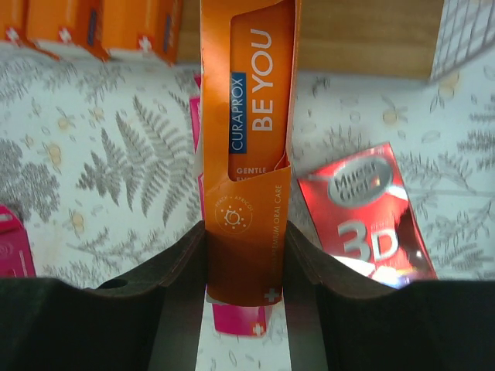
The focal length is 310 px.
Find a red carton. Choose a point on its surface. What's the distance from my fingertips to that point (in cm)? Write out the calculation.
Where the fingertips would meet: at (244, 228), depth: about 14.9 cm
Red carton: at (356, 199), depth: about 17.4 cm
Ahead = object depth - fingertip depth = 17.4 - 14.9 = 2.5 cm
Right of the fingertips: about 6.4 cm
Down from the fingertips: about -1.3 cm
Distance = sqrt(ahead^2 + right^2 + down^2) = sqrt(2.5^2 + 6.4^2 + (-1.3)^2) = 7.0 cm
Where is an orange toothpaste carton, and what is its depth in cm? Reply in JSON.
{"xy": [64, 27], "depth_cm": 18.4}
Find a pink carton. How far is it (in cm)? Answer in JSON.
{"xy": [16, 258], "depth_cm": 25.0}
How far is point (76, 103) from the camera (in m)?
0.24
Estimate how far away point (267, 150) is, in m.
0.12
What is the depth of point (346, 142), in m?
0.21
